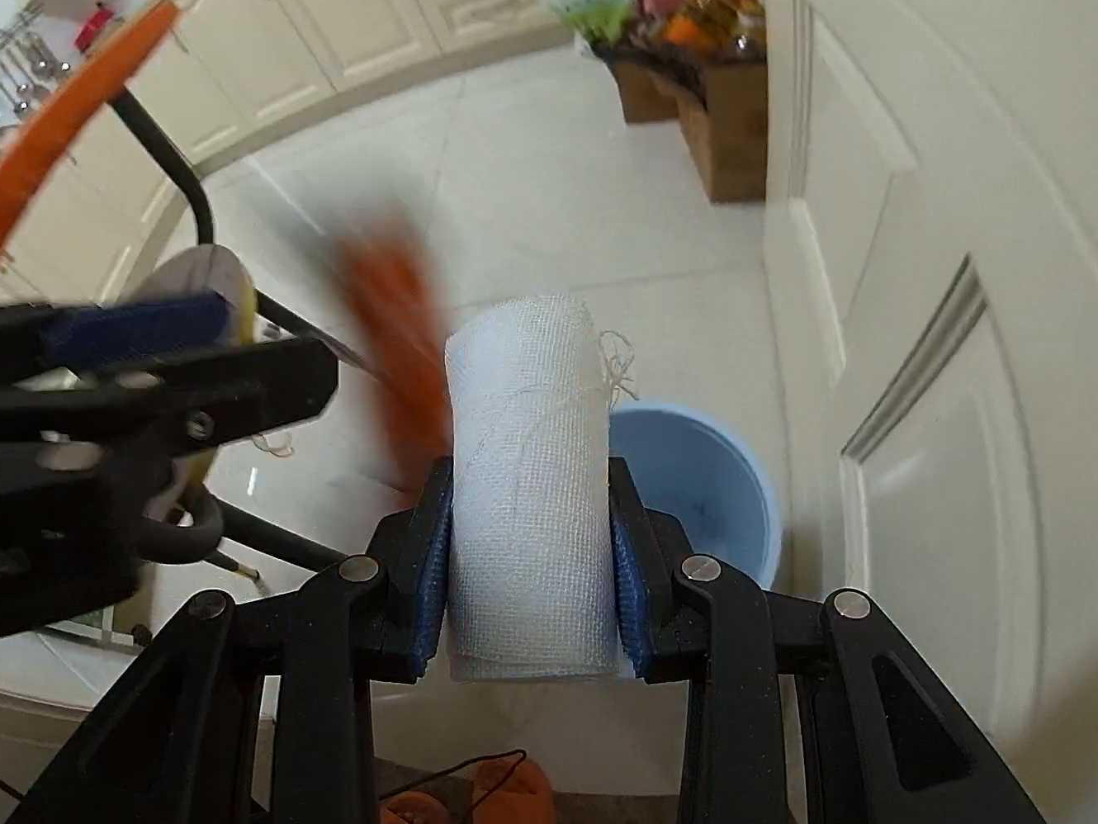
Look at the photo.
Give your best guess for how wide the gauze roll at (532, 605) is.
1: 0.7 in 2: 1.2 in 3: 3.2 in 4: 1.9 in
2
Range to the gauze roll at (532, 605)?
1: 1.6 in 2: 3.2 in 3: 6.5 in 4: 0.8 in
2
